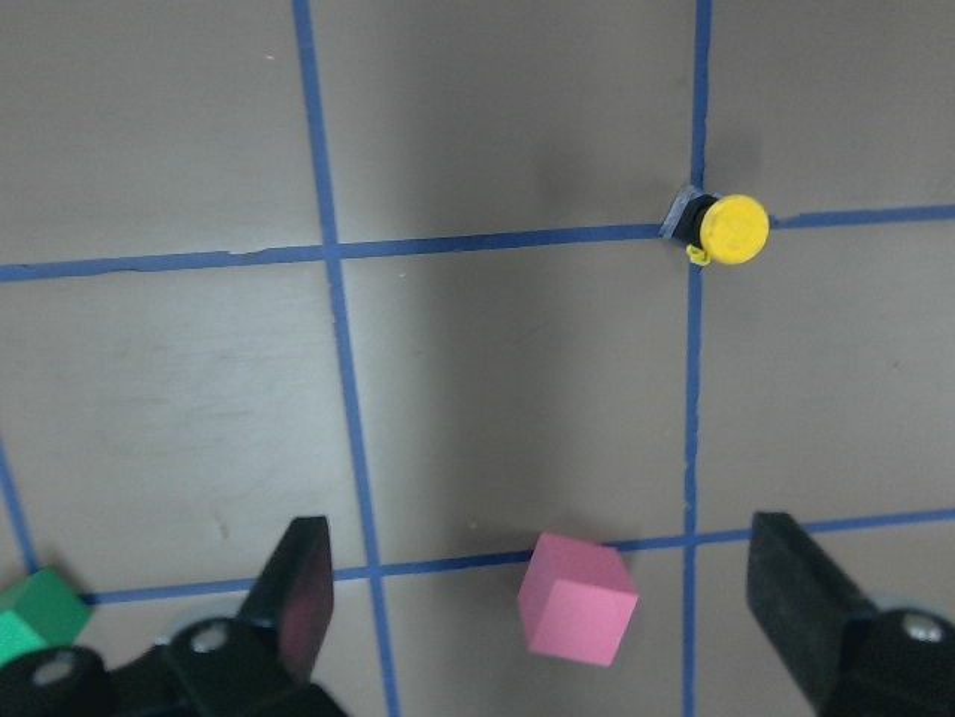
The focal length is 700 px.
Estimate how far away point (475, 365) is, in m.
0.474
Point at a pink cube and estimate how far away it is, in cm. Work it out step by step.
Pixel: (578, 598)
Edges: (564, 657), (591, 544)
Span in pixels = √((591 - 564)² + (657 - 544)²) = 116 px
Physical span ≈ 8.0 cm
Distance from the camera = focal length × physical span / span in pixels = 700 × 8.0 / 116 = 48.3 cm
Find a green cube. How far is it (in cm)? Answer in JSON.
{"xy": [41, 613], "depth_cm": 46.7}
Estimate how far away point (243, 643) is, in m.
0.098
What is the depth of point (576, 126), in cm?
43.4
